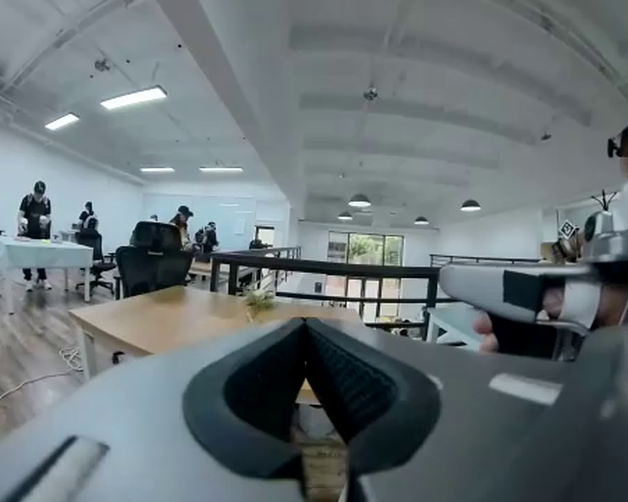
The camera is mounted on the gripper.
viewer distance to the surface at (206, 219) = 558.6 cm
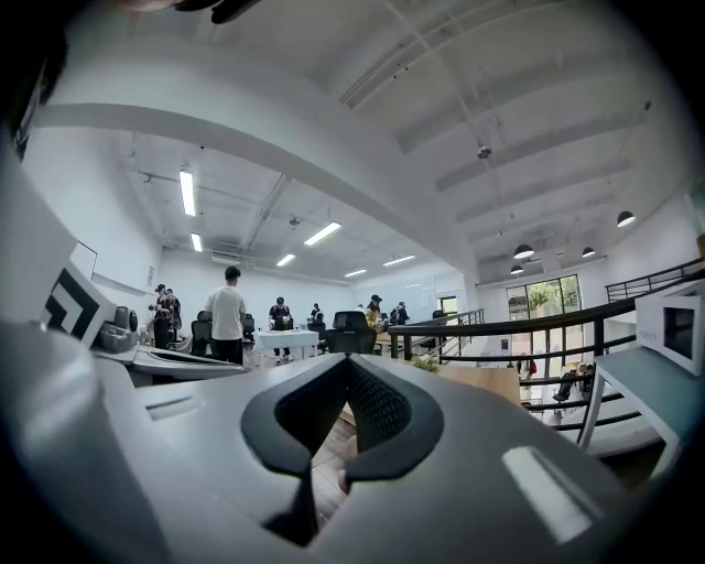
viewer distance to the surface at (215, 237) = 428.1 cm
